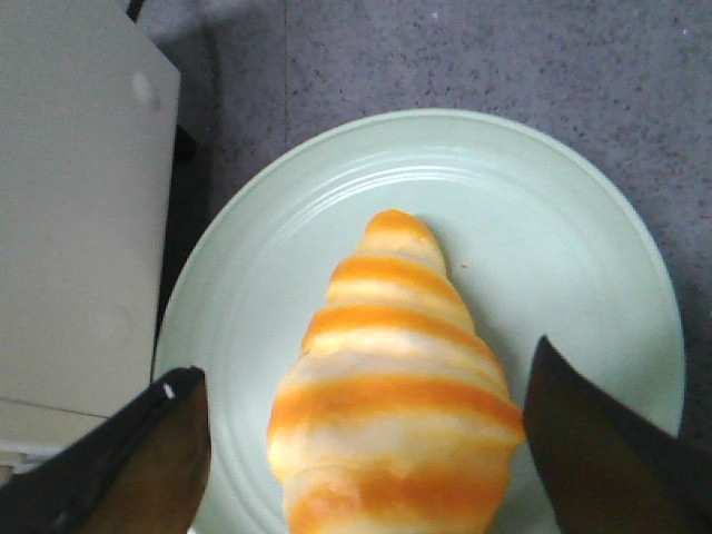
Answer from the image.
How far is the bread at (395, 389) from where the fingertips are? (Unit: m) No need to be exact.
0.04
